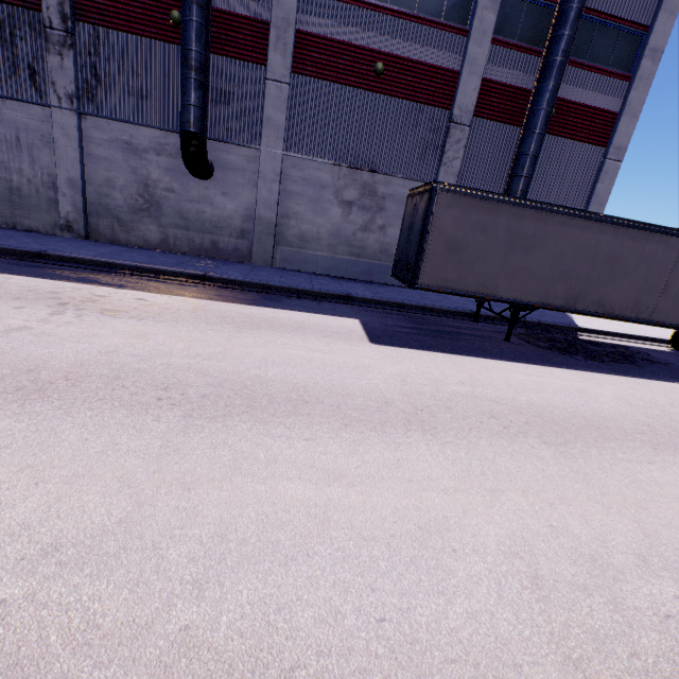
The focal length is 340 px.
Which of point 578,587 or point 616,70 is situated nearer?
point 578,587

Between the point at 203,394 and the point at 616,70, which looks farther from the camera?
the point at 616,70

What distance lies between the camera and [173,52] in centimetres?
1324

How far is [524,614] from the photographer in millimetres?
2514

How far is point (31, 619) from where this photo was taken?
201 cm

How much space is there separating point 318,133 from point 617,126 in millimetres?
13967

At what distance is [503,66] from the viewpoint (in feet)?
48.2

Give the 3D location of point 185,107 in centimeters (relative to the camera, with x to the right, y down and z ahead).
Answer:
(-561, -842, 1233)

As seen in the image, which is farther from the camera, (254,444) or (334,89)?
(334,89)

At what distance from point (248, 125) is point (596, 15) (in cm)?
1556

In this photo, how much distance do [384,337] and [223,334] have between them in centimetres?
399

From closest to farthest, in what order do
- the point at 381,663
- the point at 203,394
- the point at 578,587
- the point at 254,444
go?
the point at 381,663
the point at 578,587
the point at 254,444
the point at 203,394

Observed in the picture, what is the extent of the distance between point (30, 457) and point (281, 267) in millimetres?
13958

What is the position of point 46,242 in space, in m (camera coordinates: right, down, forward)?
(-10.92, -3.61, 12.63)

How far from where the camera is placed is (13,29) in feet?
41.0

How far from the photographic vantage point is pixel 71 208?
14.4m

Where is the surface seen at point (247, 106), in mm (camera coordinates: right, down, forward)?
(-3810, -9667, 14094)

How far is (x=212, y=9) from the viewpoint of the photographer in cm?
1295

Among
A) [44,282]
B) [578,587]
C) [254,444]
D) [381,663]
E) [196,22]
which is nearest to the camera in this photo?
[381,663]

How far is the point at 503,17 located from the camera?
46.6 ft

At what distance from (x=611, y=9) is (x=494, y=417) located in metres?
19.9

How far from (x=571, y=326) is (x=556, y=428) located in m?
10.5

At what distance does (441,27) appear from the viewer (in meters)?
14.0
